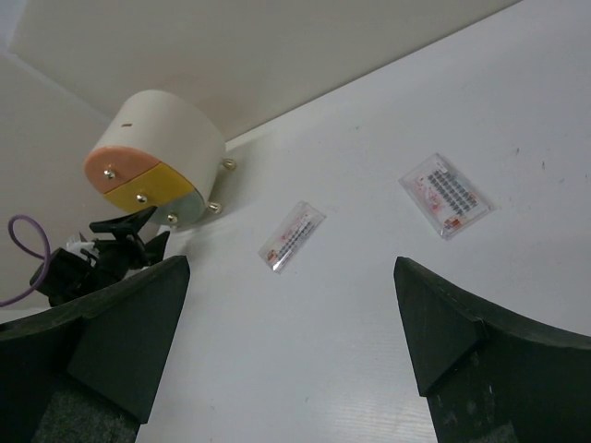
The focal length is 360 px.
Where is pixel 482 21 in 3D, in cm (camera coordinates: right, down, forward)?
(29.1, -32.1, 58.3)

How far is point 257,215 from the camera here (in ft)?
2.258

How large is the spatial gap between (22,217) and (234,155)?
0.456m

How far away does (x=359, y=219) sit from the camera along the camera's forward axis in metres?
0.522

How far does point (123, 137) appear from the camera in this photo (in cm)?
64.8

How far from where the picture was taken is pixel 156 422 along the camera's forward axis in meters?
0.563

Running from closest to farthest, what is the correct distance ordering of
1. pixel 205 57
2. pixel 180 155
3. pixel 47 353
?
pixel 47 353
pixel 180 155
pixel 205 57

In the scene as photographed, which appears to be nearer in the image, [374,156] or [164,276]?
[164,276]

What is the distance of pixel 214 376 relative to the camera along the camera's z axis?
1.762ft

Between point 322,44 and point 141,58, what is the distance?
1.292 ft

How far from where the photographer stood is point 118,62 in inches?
30.93

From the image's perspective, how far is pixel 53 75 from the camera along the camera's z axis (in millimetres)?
850

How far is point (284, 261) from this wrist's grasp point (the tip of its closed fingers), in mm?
428

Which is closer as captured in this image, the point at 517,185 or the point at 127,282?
the point at 127,282

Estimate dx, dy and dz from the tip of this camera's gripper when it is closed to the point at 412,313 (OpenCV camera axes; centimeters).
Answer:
(4.3, 1.4, -2.4)

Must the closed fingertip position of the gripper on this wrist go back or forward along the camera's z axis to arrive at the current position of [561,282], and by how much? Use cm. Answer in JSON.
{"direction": "forward", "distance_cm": 17.8}

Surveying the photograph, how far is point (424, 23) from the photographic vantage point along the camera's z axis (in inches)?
23.98

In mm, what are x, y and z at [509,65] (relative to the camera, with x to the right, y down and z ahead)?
(287, -215, 500)

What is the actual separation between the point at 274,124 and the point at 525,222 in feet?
1.953

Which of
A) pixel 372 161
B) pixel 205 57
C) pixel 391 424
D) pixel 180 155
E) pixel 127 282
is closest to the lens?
pixel 127 282

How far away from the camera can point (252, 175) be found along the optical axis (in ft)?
2.547

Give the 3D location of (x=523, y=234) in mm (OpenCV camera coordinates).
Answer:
(227, 17, 371)

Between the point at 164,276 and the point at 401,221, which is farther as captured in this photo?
the point at 401,221

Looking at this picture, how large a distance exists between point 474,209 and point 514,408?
389 millimetres

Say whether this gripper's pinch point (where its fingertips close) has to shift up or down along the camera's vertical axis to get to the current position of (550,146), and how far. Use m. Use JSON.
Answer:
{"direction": "up", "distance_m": 0.101}

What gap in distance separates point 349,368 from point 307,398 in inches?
2.56

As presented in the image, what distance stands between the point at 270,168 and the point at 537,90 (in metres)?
0.472
